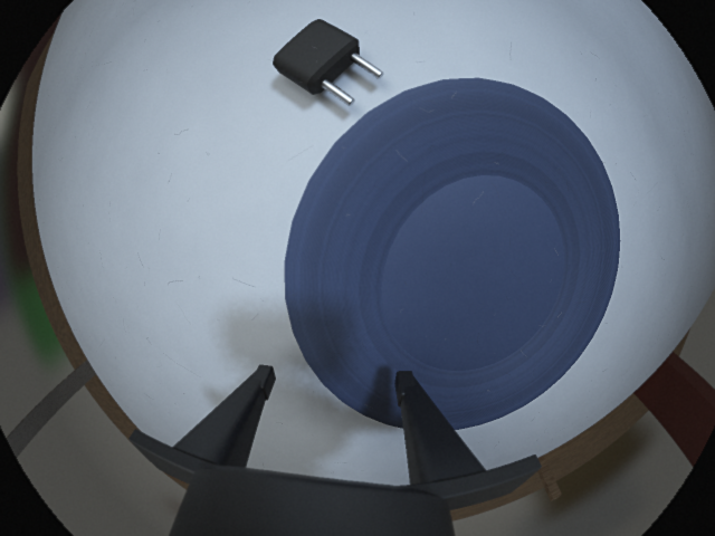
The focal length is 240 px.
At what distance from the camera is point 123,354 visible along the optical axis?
159 millimetres

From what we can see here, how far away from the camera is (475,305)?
120 millimetres

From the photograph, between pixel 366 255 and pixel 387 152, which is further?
pixel 366 255

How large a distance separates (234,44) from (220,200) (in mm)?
95

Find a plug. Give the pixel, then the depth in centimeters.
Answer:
(321, 59), 7.4 centimeters

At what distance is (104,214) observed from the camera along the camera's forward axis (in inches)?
4.51

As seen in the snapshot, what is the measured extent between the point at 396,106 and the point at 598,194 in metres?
0.12

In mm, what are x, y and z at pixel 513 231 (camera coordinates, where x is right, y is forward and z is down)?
(80, 106, -19)

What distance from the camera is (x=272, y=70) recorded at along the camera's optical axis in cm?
9.0

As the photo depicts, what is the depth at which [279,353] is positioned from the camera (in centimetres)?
13.9

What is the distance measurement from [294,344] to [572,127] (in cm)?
19.5

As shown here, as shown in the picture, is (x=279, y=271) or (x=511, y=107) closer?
(x=511, y=107)

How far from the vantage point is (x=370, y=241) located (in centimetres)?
10.8

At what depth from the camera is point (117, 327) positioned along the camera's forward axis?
14.8 cm

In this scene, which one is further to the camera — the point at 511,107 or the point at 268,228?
the point at 268,228

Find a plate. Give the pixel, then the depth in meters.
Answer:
(453,251), 0.111 meters

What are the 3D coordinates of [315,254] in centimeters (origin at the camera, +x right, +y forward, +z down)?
(-1.8, 10.1, -0.6)

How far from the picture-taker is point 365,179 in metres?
0.09

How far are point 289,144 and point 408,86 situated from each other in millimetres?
64
